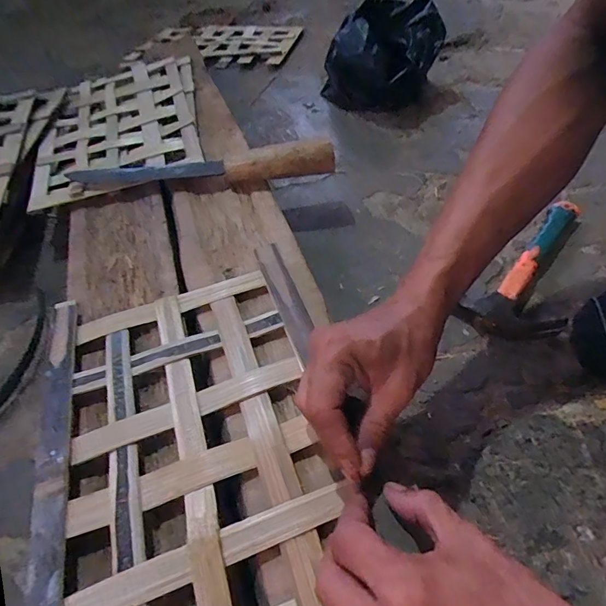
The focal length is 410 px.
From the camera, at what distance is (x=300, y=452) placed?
0.968 feet

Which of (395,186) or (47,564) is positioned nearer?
(47,564)

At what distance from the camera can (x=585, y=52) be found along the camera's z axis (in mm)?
279

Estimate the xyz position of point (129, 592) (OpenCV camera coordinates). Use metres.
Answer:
(-0.101, 0.169, 0.242)

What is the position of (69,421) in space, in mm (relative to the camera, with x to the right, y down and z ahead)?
(-179, 91, 319)

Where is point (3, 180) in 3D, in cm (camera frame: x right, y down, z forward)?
(-36.5, -14.9, 50.5)

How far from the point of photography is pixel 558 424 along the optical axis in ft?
1.131

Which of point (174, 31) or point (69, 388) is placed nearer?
point (69, 388)

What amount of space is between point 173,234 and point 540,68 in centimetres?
36.7

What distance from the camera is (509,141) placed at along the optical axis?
0.961 feet

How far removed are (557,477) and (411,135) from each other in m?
0.521

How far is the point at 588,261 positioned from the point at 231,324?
399mm

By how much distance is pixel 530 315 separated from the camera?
16.11 inches

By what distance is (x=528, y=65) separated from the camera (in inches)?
12.01

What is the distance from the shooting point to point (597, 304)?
40.7cm

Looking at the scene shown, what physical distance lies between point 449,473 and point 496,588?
5.67 inches

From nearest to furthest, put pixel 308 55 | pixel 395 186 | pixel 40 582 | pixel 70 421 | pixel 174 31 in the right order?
pixel 40 582 < pixel 70 421 < pixel 395 186 < pixel 308 55 < pixel 174 31

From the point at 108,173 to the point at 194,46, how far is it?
56.7cm

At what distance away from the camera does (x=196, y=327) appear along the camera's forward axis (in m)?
0.375

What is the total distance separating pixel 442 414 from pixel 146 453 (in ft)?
0.805

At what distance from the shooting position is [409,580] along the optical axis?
18.6 centimetres

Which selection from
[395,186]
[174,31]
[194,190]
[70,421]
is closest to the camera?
[70,421]

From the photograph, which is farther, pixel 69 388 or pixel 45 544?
pixel 69 388
